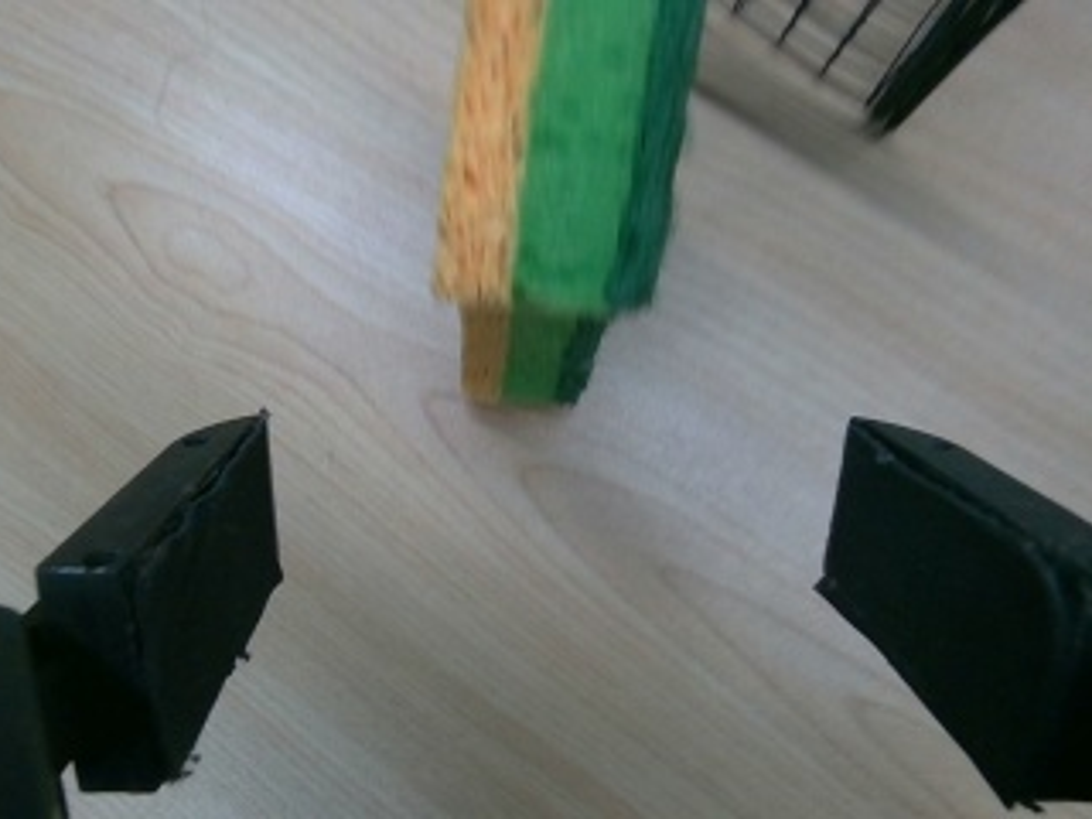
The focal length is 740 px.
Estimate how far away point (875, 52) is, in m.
0.18
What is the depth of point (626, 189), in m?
0.08
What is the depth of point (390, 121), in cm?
18.8
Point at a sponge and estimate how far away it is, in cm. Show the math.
Position in the image: (575, 69)
Edges: (446, 179), (669, 212)
Size in the image = √((669 - 446)² + (212 - 179)²) = 225 px
Physical size ≈ 2.6 cm
Distance from the camera = focal length · physical size / size in the image = 740 · 2.6 / 225 = 8.6 cm
